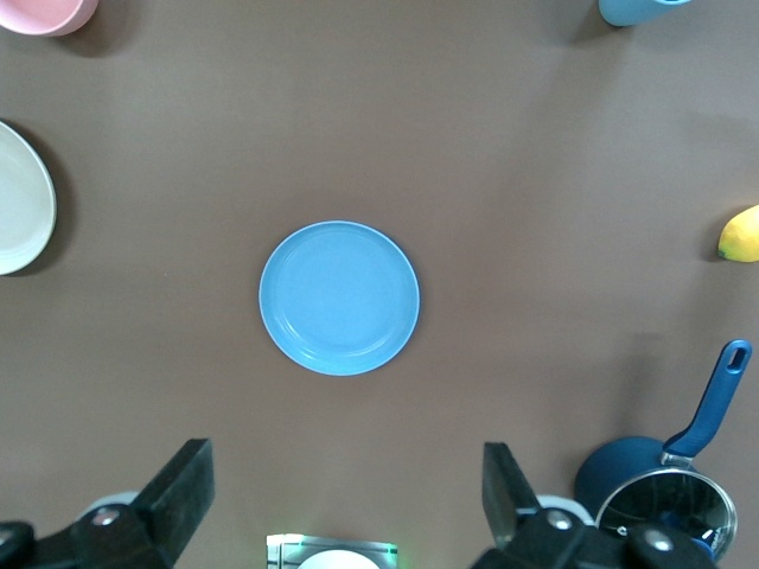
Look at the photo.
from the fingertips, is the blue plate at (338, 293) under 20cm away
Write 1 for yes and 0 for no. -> 0
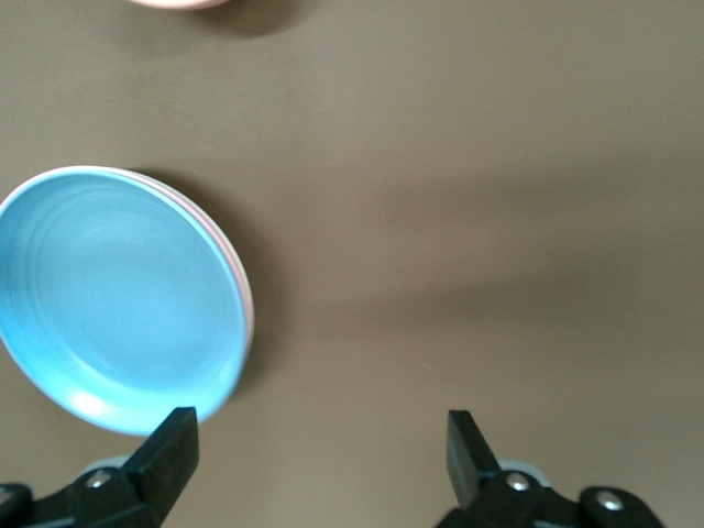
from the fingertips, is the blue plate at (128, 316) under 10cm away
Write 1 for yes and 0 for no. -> 0
